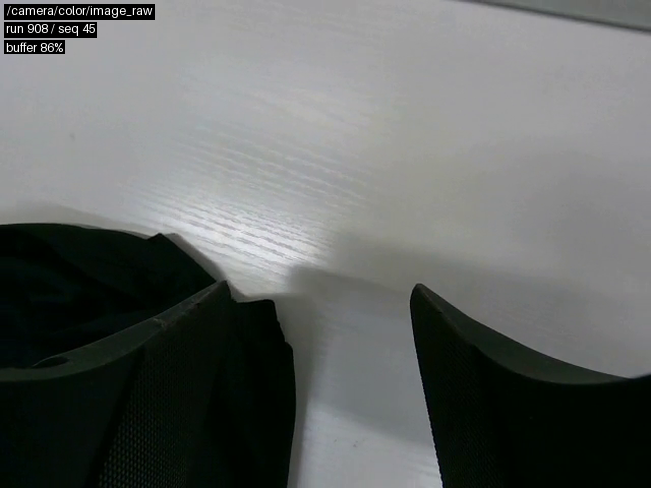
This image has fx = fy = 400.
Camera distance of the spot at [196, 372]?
Its depth is about 115 mm.
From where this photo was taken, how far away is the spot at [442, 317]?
Looks like 107 mm.
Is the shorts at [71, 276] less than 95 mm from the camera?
no
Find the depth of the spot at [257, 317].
Around 191 mm.
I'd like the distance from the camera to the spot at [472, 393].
I'd say 82 mm.
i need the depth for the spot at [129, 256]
Around 197 mm.
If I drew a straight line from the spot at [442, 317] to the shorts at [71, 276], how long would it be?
Close to 183 mm.
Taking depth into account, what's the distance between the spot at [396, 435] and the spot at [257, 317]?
The distance is about 85 mm.
